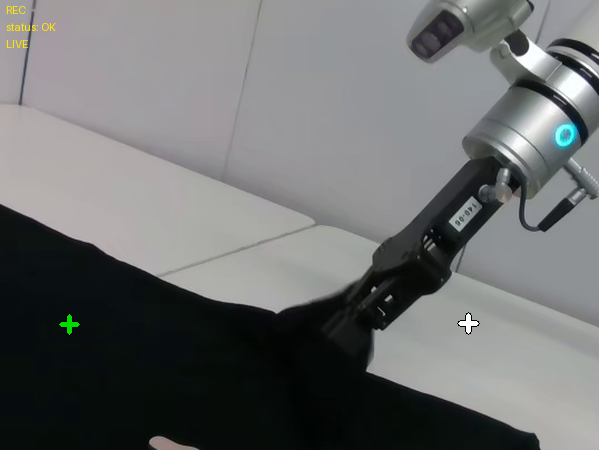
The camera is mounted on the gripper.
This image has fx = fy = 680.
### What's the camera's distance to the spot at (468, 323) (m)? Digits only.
0.69

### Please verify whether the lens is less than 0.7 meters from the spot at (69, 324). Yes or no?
yes

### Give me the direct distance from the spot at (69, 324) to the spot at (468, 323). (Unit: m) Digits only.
0.40

